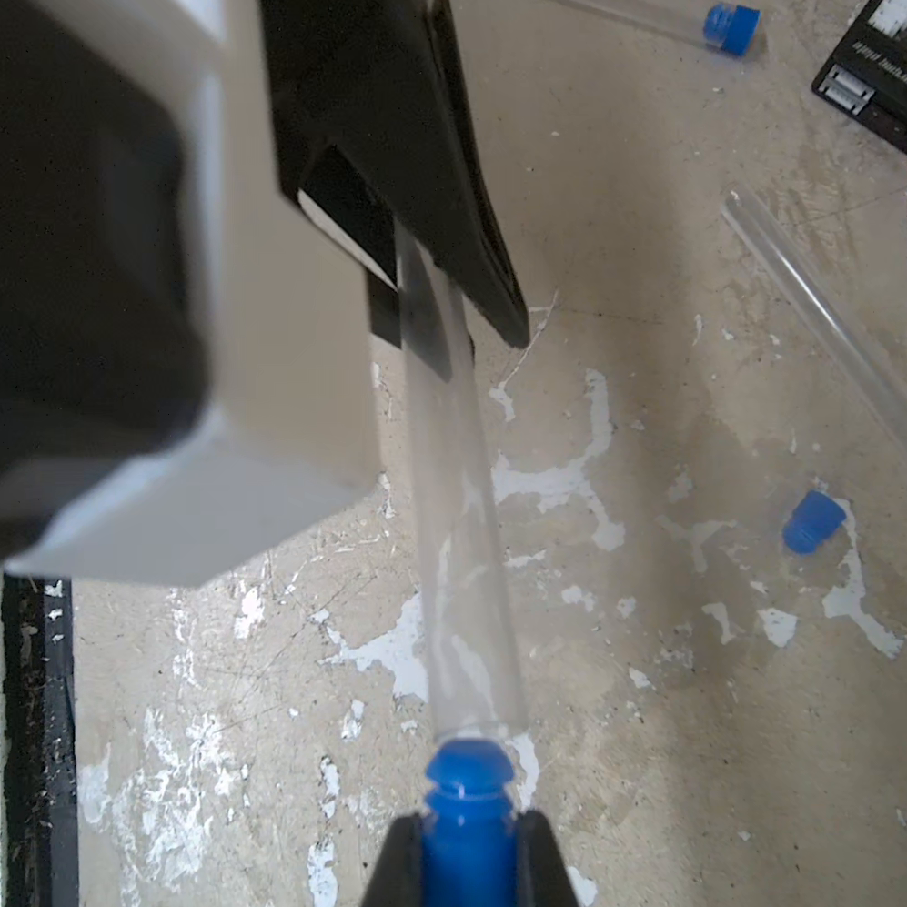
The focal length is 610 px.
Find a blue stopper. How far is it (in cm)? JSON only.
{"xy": [471, 812], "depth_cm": 8.5}
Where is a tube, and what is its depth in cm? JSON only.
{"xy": [750, 217], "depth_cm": 26.5}
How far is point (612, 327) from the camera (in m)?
0.26
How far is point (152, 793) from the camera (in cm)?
23.6
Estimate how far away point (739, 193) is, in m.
0.26
